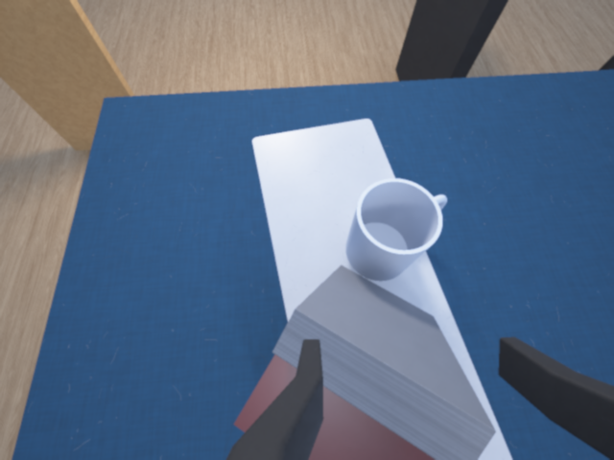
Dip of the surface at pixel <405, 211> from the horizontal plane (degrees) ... 89°
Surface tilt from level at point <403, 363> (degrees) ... 61°
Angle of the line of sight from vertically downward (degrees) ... 25°
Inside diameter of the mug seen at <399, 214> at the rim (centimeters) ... 8.9 cm
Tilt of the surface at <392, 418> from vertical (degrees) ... 61°
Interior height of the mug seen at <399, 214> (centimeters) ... 11.0 cm
